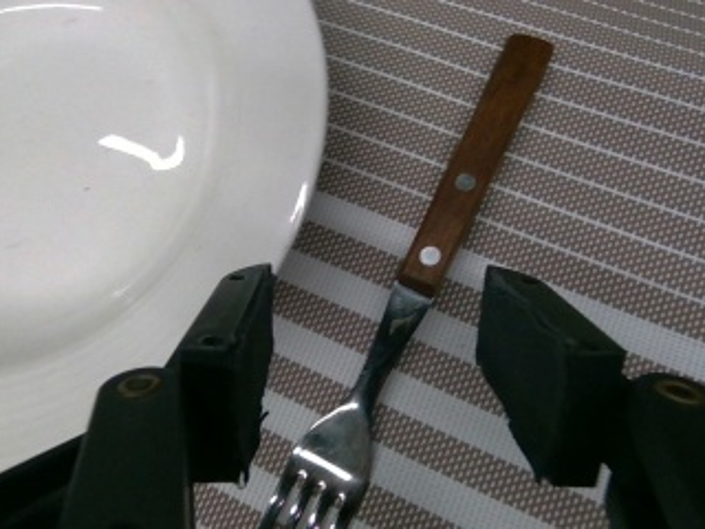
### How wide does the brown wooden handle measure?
0.6 inches, roughly.

